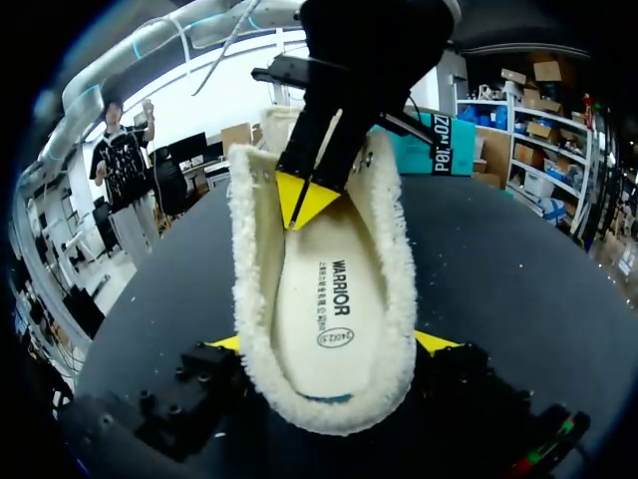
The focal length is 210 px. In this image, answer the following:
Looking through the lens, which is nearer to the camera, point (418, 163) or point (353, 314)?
point (353, 314)

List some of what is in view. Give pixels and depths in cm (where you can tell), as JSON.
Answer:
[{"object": "printed cream insole", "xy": [329, 300], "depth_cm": 11.0}, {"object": "teal shoebox", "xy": [443, 138]}]

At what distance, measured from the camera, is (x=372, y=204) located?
100 millimetres

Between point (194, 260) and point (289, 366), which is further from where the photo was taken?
point (194, 260)

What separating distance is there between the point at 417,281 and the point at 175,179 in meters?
2.63

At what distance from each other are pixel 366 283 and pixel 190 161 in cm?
346.4

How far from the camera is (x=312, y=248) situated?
14.3cm

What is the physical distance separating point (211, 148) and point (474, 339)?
11.288ft

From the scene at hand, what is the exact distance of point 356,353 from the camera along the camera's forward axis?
3.24 inches

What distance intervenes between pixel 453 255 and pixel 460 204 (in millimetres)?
157

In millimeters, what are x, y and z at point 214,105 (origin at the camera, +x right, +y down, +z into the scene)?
(-1770, -2244, 2169)

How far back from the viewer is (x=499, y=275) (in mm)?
140

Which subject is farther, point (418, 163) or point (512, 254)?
point (418, 163)

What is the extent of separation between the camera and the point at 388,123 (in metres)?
0.12

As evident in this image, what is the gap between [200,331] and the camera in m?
0.12

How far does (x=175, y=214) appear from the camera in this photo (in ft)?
6.46

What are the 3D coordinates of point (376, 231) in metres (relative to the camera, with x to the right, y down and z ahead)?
(0.020, -0.011, 0.094)

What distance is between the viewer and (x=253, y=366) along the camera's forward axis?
6.1 centimetres
